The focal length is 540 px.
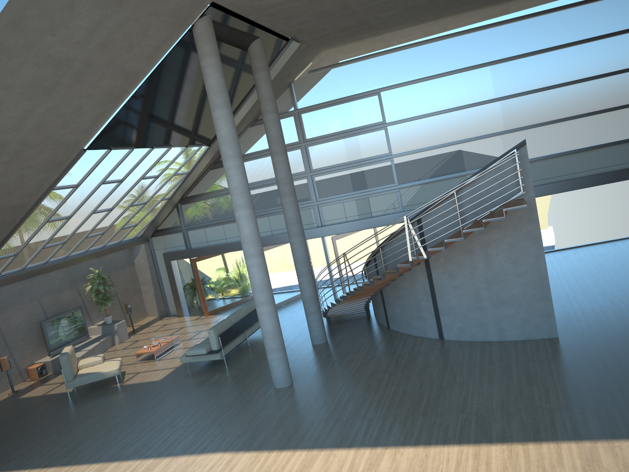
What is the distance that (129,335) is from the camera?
1758 centimetres

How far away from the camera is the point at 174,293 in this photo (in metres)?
18.7

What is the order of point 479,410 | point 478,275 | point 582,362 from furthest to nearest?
point 478,275
point 582,362
point 479,410

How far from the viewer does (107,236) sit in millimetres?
16122

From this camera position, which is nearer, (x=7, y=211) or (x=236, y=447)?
(x=236, y=447)

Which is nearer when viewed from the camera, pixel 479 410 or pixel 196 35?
pixel 479 410

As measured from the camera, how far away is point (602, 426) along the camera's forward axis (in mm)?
6806

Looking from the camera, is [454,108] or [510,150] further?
[454,108]

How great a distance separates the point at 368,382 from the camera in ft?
31.9

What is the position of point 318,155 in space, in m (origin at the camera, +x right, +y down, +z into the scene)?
(0.12, -2.34, 15.92)

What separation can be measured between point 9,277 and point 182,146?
5.34m

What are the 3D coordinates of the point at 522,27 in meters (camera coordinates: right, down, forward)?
(5.48, -5.49, 14.35)

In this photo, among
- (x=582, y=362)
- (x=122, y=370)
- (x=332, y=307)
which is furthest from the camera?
(x=122, y=370)

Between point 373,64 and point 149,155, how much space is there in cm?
659

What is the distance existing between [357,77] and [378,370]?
8.60 m

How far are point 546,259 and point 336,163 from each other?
673 cm

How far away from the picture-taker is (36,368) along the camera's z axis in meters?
14.7

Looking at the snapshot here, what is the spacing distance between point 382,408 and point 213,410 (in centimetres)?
327

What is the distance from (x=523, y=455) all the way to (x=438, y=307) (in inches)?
180

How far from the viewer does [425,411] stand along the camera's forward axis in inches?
322

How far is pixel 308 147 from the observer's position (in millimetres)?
15960

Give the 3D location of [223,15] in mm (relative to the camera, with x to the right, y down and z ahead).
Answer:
(-1666, -4061, 10018)

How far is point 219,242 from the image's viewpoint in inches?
697
